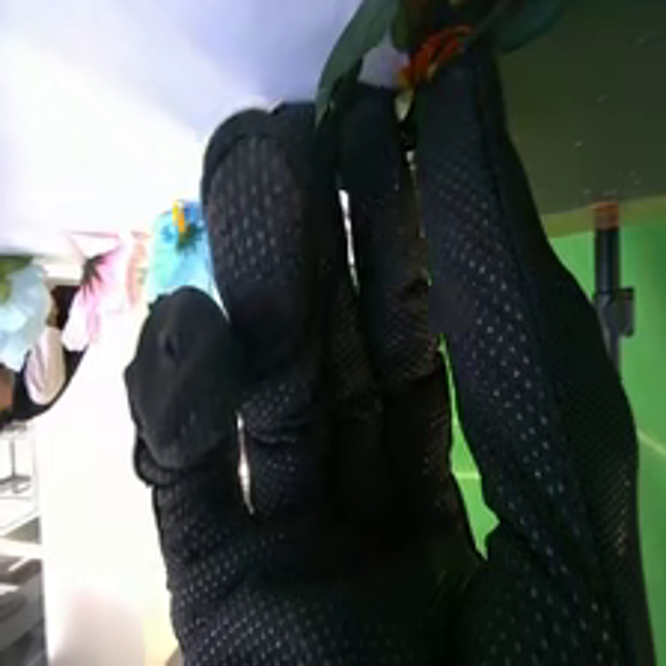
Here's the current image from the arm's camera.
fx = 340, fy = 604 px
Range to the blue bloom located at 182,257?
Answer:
About 0.16 meters.
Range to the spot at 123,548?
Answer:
About 2.64 meters.
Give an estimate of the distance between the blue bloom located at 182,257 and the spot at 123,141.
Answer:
About 0.05 meters.
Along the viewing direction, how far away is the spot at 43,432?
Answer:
About 2.68 meters.
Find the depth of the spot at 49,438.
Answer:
About 2.67 meters.
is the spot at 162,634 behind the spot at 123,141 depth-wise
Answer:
Yes.
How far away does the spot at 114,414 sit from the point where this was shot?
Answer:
About 2.62 meters.
